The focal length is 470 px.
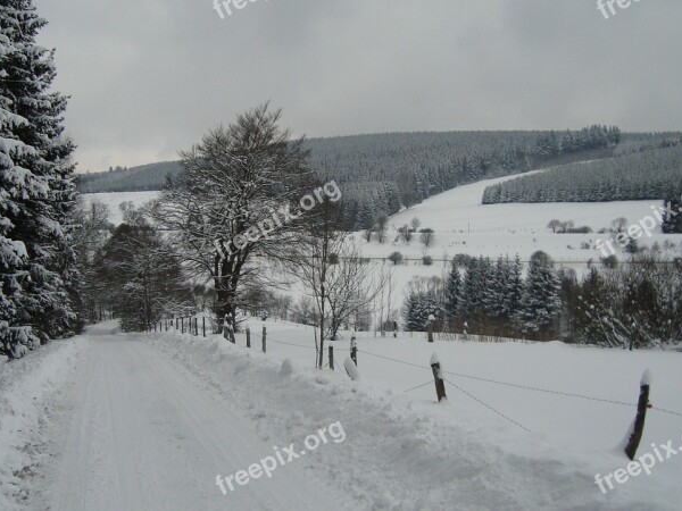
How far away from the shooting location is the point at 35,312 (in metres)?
16.7

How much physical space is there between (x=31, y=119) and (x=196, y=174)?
21.3 ft

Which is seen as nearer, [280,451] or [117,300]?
[280,451]

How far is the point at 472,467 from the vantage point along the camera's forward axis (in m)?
5.32

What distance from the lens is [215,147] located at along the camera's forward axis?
64.8ft

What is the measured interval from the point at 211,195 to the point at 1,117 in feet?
31.1

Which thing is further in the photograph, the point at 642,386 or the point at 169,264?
the point at 169,264

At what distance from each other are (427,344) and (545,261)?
44110 mm

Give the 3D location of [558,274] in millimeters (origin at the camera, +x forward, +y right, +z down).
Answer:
(62427, 27719, 2401)

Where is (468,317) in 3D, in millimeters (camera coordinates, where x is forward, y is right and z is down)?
(65637, 17311, 8494)

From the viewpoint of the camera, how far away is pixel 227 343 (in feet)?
48.4

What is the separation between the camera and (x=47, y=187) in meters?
13.2

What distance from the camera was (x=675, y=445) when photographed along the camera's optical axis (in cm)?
761

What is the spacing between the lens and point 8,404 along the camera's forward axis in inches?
270

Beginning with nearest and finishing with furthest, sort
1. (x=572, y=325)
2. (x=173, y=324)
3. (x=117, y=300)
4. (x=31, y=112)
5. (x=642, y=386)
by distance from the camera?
(x=642, y=386) < (x=31, y=112) < (x=173, y=324) < (x=117, y=300) < (x=572, y=325)

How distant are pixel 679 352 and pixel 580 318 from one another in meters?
15.5

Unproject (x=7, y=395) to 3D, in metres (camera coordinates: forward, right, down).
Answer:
(7.24, -5.49, 2.31)

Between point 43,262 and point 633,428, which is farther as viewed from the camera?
point 43,262

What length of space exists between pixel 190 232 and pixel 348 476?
15.8 metres

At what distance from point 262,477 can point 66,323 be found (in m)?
19.4

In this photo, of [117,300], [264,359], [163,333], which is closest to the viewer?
[264,359]

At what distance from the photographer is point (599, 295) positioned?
2981 centimetres

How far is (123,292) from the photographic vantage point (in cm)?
3671
